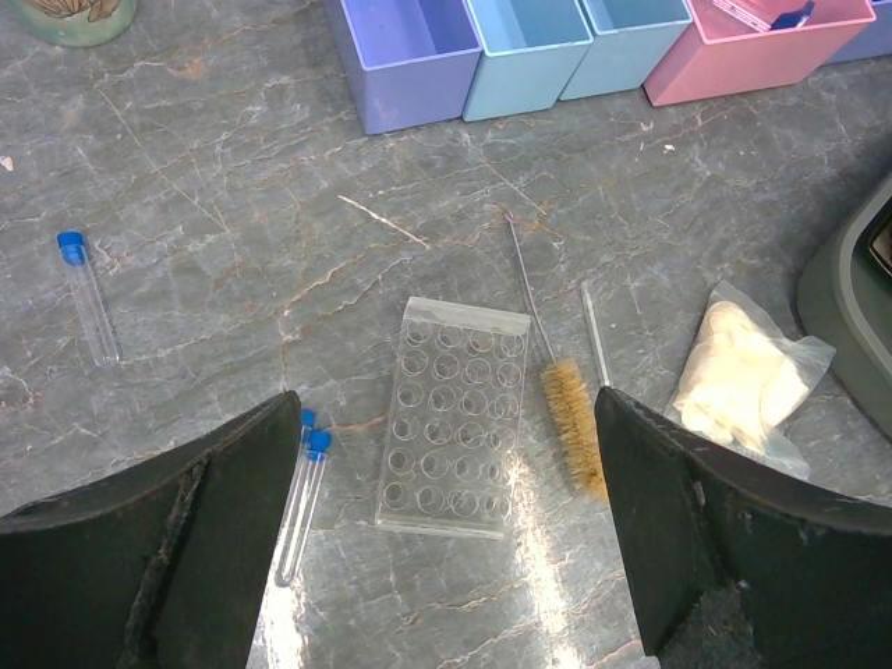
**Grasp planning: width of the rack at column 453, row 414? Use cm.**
8.2 centimeters

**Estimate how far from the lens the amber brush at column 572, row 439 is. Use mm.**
343 millimeters

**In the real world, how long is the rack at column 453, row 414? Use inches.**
5.4 inches

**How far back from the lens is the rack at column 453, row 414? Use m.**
0.343 meters

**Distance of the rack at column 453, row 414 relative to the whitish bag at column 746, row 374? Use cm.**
19.9 centimeters

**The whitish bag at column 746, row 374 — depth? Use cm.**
36.4 centimeters

